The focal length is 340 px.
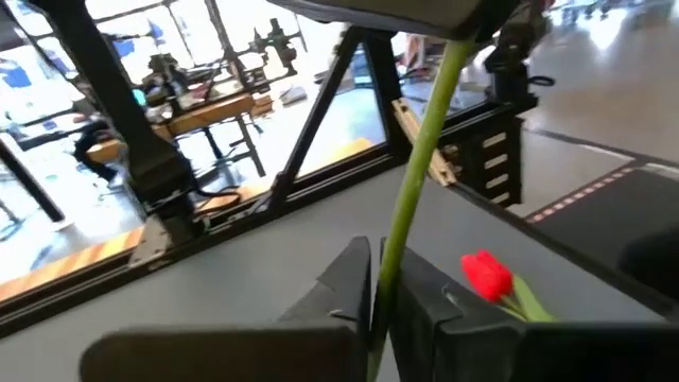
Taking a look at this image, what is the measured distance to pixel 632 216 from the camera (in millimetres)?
1473

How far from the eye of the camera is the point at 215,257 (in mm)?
479

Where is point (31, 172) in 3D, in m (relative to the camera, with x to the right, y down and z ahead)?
(-2.663, -0.186, 2.902)

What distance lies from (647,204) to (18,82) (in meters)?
4.929

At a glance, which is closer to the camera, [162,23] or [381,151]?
[381,151]

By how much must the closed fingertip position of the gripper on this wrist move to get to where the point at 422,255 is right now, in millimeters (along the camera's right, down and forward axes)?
(75, 46, 260)

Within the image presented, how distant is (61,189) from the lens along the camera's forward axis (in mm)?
3298

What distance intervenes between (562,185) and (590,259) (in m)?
1.763

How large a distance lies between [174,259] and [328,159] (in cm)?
30.0

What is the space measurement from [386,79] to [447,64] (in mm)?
462

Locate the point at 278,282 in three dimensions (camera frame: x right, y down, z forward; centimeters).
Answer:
(-7.5, 10.2, 39.6)

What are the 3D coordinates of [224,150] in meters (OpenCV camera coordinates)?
(-1.041, -0.386, 3.008)

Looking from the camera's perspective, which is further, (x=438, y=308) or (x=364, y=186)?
(x=364, y=186)

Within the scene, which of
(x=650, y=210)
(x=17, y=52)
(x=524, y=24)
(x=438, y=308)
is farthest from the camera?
(x=17, y=52)

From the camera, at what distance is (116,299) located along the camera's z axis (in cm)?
45.5

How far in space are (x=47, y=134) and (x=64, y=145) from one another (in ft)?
0.537

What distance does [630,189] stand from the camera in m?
1.620

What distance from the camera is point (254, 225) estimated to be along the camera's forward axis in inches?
20.44

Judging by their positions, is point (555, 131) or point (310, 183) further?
point (555, 131)

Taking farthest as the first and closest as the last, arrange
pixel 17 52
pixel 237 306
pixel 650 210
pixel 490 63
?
pixel 17 52 > pixel 650 210 > pixel 490 63 > pixel 237 306

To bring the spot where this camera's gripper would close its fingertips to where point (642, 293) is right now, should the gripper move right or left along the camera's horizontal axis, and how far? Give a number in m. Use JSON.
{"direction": "right", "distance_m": 0.221}

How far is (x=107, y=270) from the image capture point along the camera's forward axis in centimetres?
51.6

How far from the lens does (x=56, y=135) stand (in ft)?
10.693

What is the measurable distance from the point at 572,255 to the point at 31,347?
61.6 centimetres

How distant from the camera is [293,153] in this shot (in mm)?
511

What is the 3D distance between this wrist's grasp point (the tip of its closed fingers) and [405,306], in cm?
3.5

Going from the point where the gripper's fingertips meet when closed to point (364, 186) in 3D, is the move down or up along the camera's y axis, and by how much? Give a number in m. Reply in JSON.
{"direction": "up", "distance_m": 0.031}
